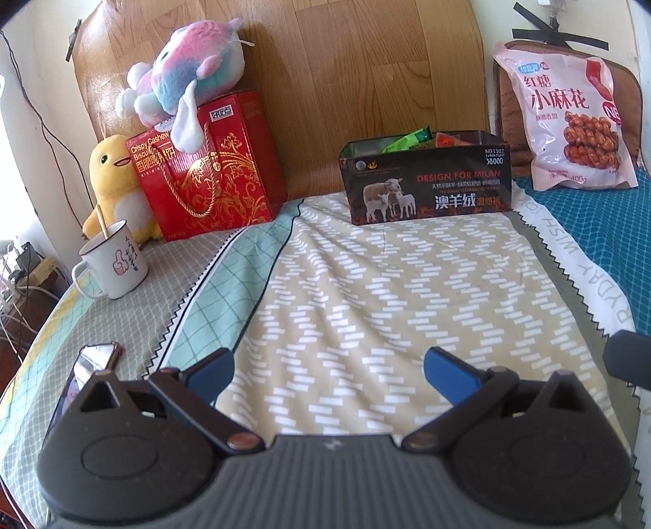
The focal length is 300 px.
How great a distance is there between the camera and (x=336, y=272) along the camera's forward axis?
0.283m

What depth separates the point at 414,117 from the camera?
0.410 metres

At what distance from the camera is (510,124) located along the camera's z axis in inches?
14.91

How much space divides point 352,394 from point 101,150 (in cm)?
51.8

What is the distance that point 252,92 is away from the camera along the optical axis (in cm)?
37.3

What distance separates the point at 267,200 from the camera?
0.414 metres

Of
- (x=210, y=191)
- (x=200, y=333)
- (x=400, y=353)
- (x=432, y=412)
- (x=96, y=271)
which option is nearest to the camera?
(x=432, y=412)

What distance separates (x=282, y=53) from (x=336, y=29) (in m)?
0.089

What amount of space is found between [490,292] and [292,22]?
44.6 centimetres

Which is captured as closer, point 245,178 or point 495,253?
point 495,253

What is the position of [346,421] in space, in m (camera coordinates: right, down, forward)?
(0.008, 0.083, 0.166)

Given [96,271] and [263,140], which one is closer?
[96,271]

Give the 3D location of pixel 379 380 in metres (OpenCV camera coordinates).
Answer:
(0.029, 0.063, 0.183)

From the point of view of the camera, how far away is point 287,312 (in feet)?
0.834

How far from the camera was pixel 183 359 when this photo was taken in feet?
0.742

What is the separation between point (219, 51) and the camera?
0.905 ft

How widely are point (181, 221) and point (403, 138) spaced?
0.354 metres

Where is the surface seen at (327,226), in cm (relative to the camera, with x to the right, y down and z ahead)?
(-0.6, -6.5, 36.5)

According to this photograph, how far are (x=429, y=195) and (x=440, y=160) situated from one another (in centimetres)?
4.2

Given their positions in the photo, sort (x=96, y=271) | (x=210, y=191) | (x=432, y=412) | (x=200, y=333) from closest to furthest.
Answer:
(x=432, y=412) < (x=200, y=333) < (x=96, y=271) < (x=210, y=191)

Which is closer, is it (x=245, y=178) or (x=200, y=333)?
(x=200, y=333)

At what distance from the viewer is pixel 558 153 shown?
0.986ft

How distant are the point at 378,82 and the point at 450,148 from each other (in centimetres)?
18.5
